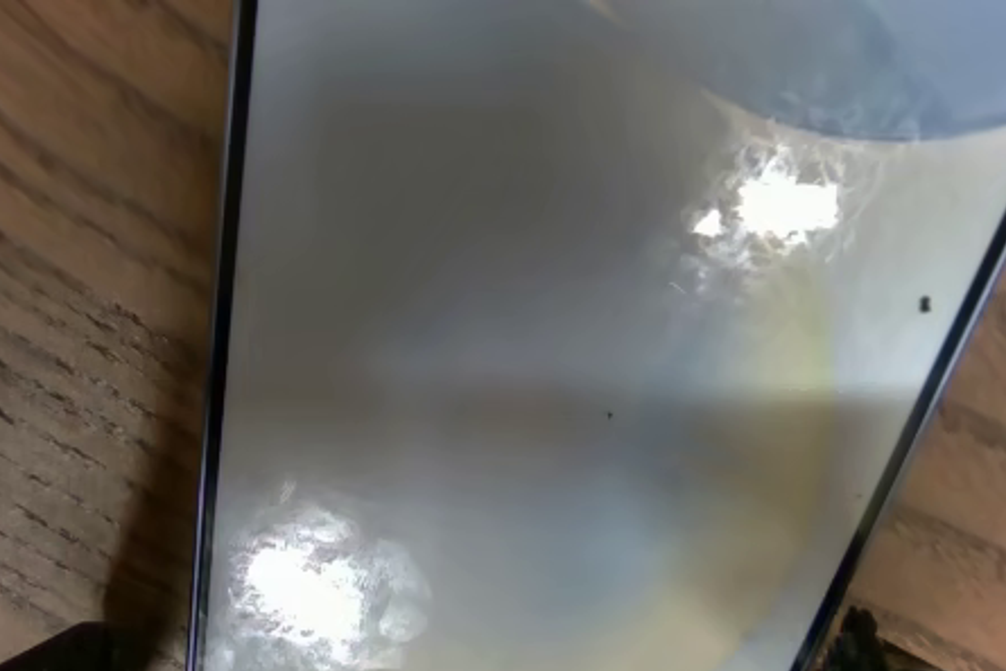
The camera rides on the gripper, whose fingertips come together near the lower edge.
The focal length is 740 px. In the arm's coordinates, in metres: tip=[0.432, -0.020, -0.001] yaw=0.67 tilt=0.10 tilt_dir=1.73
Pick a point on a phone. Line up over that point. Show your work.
Phone: at (595, 340)
Spot straight below the gripper: (476, 652)
Error right in the picture ≈ 0.013 m
Error up in the picture ≈ 0.043 m
Picture right, in the arm's axes = (cos(yaw), sin(yaw)) = (cos(0.67), sin(0.67)) = (0.784, 0.621)
Picture up, in the arm's axes = (-sin(yaw), cos(yaw)) = (-0.621, 0.784)
Move = error right × picture right + error up × picture up = 0.013 × (0.784, 0.621) + 0.043 × (-0.621, 0.784) = (-0.017, 0.042) m
New position = tip + move = (0.432, -0.020) + (-0.017, 0.042) = (0.415, 0.022) m
Length of the move = √((-0.017)² + 0.042²) = 0.045 m
Already lined up (within 0.02 m)? 0.045 ≥ 0.02, so no
